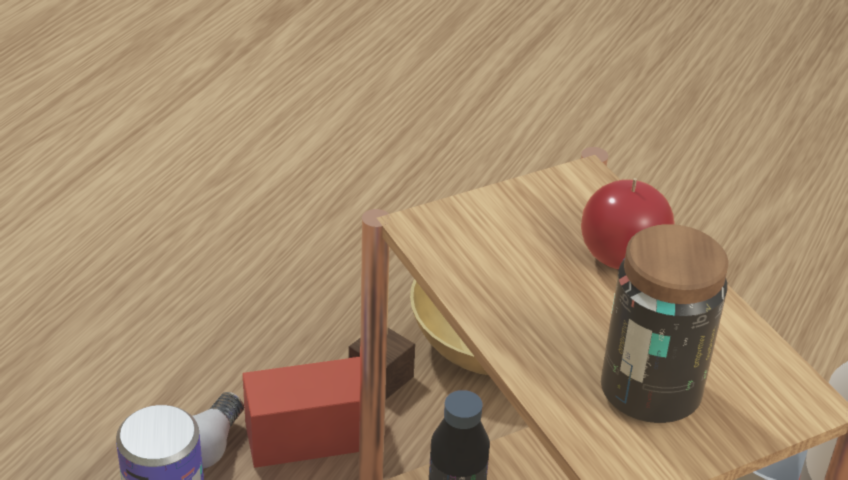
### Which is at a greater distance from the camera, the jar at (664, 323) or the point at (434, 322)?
the point at (434, 322)

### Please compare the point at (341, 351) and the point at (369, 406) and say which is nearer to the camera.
the point at (369, 406)

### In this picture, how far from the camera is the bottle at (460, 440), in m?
1.12 meters

